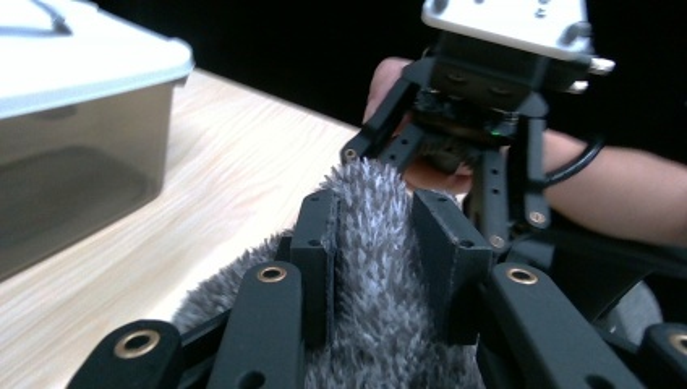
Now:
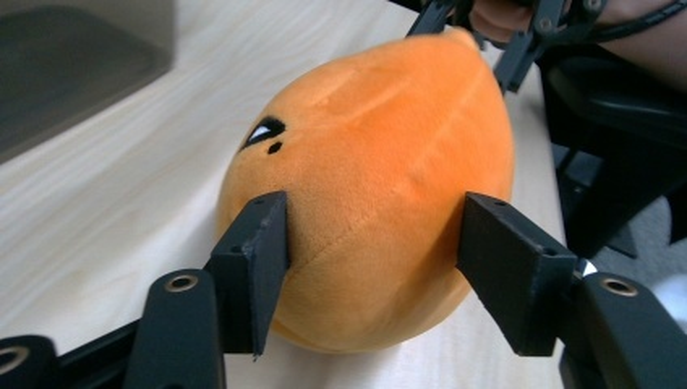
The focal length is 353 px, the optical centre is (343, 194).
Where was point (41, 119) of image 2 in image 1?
[42, 244]
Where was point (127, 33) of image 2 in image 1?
[123, 176]
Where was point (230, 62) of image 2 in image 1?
[208, 189]
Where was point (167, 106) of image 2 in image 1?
[148, 228]
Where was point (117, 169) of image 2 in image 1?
[96, 285]
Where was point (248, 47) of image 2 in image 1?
[226, 176]
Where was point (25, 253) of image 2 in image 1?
[0, 363]
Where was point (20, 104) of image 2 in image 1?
[28, 235]
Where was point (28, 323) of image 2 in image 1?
out of view
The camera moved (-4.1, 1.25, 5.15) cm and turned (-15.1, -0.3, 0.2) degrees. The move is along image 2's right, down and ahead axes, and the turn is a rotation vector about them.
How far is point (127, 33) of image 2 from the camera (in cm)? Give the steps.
Same point in image 1: (123, 176)
Lens distortion: small
Without the rotation = (123, 176) rotated by (15.1, 0.3, -0.2) degrees = (114, 80)
Disparity in y = 80 - 33 = 47 px
Pixels from centre = 80 - 194 = -114 px
Depth = (focal length * move down - pixels from centre * move ahead) / disparity = (353 * 1.25 - (-114) * 5.15) / 47 = (441.25 - (-587.1)) / 47 = 1028.35 / 47 = 21.9 cm
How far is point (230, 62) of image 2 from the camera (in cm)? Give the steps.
Same point in image 1: (208, 189)
Lens distortion: small
Without the rotation = (208, 189) rotated by (15.1, 0.3, -0.2) degrees = (205, 94)
Disparity in y = 94 - 62 = 32 px
Pixels from centre = 94 - 194 = -100 px
Depth = (focal length * move down - pixels from centre * move ahead) / disparity = (353 * 1.25 - (-100) * 5.15) / 32 = (441.25 - (-515)) / 32 = 956.25 / 32 = 29.9 cm
